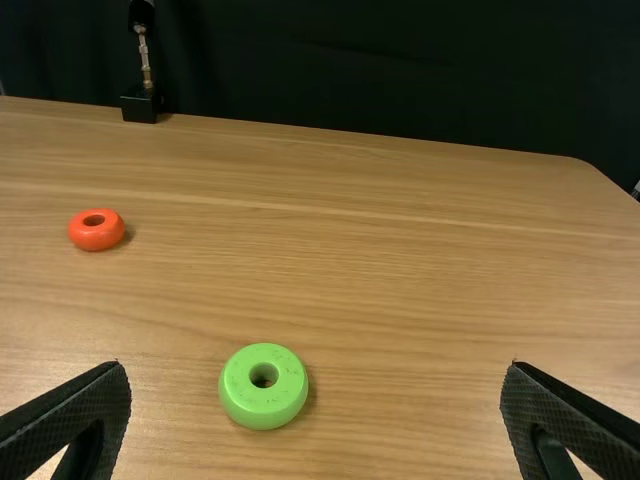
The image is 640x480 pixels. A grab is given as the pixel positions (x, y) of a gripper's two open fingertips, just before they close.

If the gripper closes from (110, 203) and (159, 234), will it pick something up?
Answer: No

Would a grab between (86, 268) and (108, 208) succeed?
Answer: Yes

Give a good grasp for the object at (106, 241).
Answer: [[57, 244], [138, 227]]

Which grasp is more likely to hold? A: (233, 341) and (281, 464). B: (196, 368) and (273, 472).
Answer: A

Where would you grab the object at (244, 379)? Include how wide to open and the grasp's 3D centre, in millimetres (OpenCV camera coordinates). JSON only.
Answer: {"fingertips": [[202, 391], [323, 393]], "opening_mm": 74, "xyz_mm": [-31, 93, 237]}

